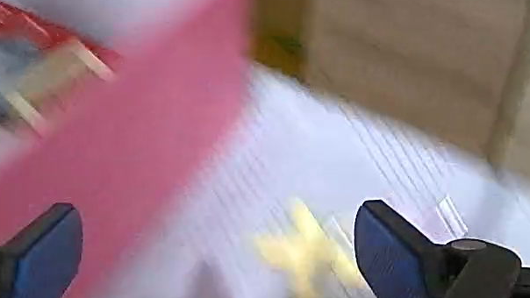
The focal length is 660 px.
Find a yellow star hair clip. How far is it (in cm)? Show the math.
Location: (301, 254)
Edge pixels: (286, 275), (334, 238)
Span in pixels = √((334 − 286)² + (275 − 238)²) = 61 px
Real span ≈ 2.8 cm
Depth = focal length × real span / span in pixels = 660 × 2.8 / 61 = 30.3 cm
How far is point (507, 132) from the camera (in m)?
1.186
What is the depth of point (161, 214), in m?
0.309
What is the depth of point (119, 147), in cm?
25.7
